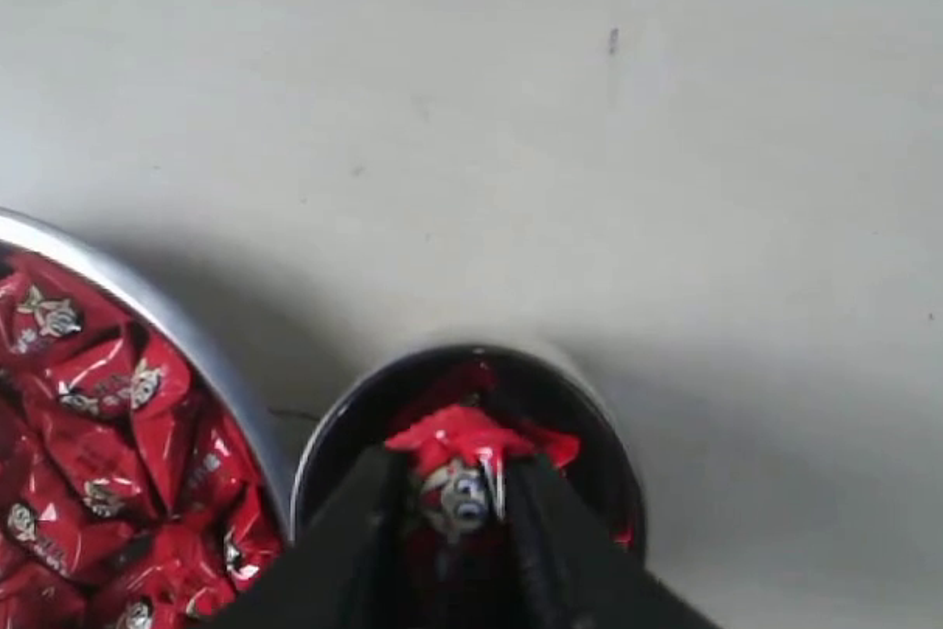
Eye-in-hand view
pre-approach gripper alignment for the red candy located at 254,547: 5 centimetres left, 6 centimetres down
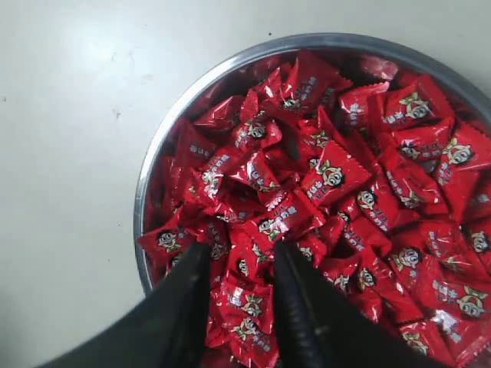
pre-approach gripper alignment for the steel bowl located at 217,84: 1 centimetre left, 4 centimetres up
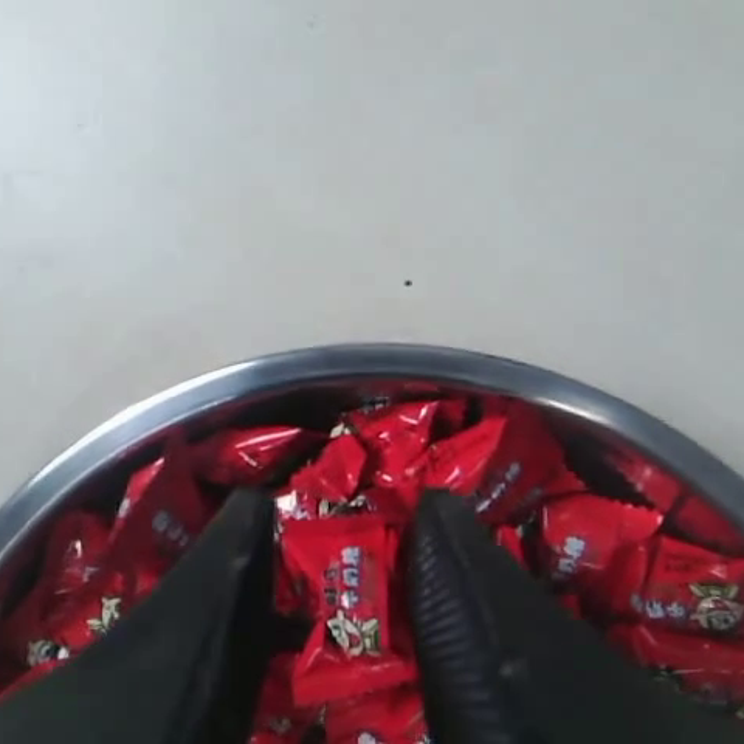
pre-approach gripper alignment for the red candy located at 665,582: 7 centimetres right, 4 centimetres down
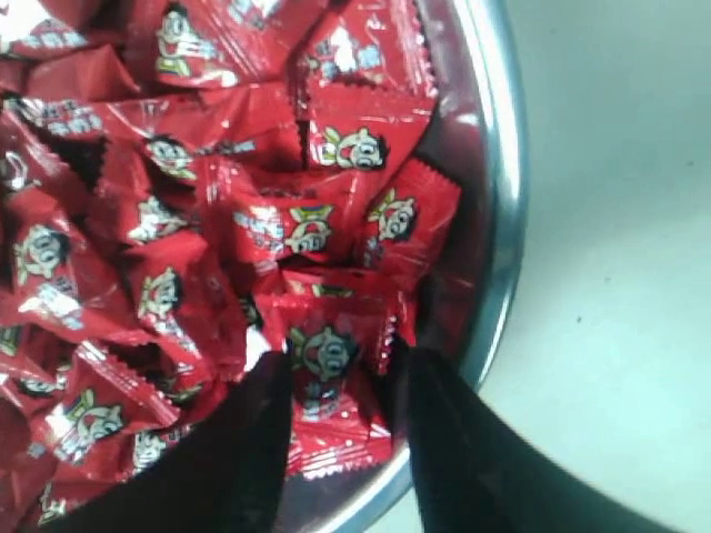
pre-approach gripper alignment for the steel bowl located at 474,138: 3 centimetres right, 5 centimetres up
